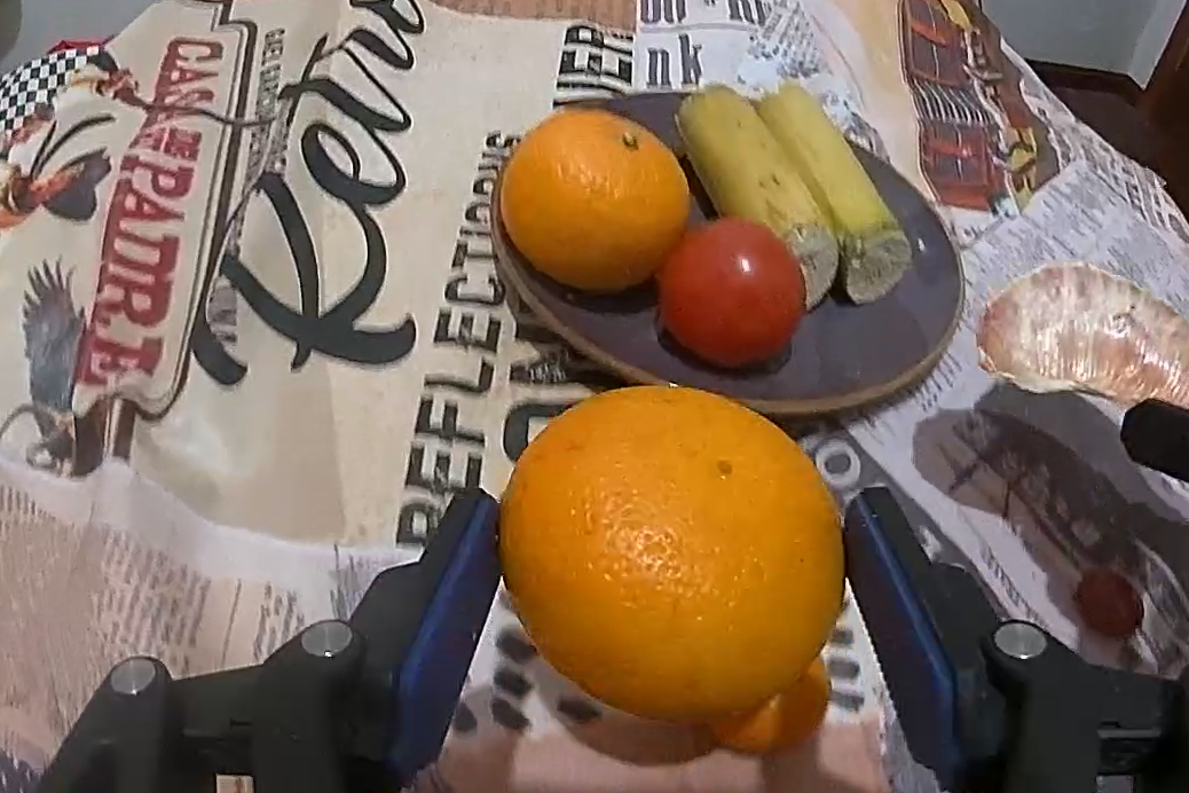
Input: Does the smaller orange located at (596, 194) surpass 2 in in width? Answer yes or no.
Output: yes
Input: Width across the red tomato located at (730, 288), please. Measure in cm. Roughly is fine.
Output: 5 cm
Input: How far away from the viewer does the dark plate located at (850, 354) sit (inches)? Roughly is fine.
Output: 10 in
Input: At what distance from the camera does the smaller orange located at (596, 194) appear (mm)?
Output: 224 mm
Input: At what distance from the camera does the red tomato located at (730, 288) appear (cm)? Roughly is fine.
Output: 22 cm
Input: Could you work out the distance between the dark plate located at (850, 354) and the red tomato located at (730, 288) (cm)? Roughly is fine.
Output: 6 cm
